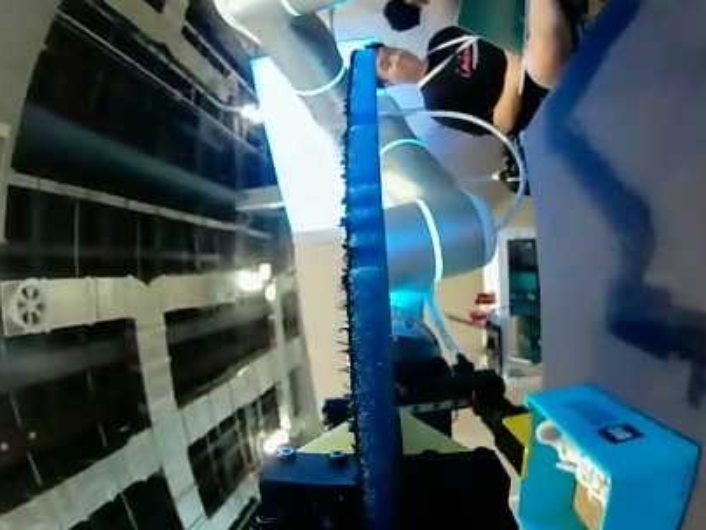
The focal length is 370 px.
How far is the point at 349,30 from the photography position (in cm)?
215.1

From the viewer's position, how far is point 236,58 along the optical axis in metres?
5.610

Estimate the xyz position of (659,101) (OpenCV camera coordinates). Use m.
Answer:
(0.389, -0.217, 0.317)

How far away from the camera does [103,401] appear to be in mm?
3269

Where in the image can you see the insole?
[361,300]

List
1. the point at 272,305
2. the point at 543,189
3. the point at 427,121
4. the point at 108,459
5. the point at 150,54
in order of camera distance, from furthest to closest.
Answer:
1. the point at 272,305
2. the point at 150,54
3. the point at 108,459
4. the point at 427,121
5. the point at 543,189

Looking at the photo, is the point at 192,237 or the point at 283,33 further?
the point at 192,237

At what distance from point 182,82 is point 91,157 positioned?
1.946 meters

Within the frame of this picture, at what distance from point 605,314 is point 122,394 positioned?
4.618 m

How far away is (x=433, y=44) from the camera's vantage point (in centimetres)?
139.3

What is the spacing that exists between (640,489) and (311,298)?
2378mm

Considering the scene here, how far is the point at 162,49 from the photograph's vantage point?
4.033 m

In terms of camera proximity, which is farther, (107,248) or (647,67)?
(107,248)

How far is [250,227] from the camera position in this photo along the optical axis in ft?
20.096

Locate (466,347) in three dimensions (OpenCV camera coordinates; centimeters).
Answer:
(77.1, 56.9, 240.3)

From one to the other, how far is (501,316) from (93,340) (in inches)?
157.17

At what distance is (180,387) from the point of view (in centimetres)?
446.1

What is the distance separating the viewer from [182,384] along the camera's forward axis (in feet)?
14.766
